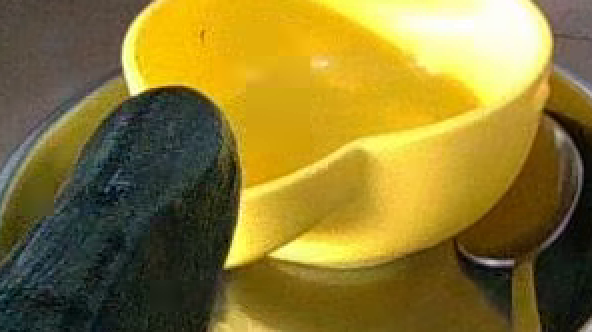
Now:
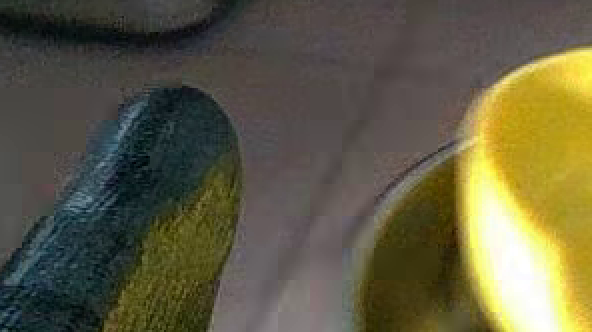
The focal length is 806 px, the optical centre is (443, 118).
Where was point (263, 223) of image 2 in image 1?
[42, 113]
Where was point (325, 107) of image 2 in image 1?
hidden
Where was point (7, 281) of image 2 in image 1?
on the gripper
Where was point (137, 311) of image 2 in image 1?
on the gripper
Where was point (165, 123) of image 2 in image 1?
on the gripper
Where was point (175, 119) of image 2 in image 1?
on the gripper
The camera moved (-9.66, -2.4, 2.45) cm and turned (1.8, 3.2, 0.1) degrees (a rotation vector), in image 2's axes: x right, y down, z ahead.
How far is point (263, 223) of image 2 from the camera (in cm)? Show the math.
Match in image 1: (42, 113)
Lens distortion: small
Without the rotation = (42, 113) rotated by (-1.8, -3.2, -0.1) degrees = (-16, 139)
Disparity in x = -16 - 263 = -279 px
Pixels from centre = -16 - 443 = -459 px
Depth = (focal length * move right - pixels from centre * move ahead) / disparity = (806 * (-9.66) - (-459) * 2.45) / (-279) = (-7785.96 - (-1124.55)) / (-279) = -6661.41 / (-279) = 23.9 cm
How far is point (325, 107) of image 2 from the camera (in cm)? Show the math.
Match in image 1: hidden, so can't triangulate
Estimated depth: about 29.2 cm
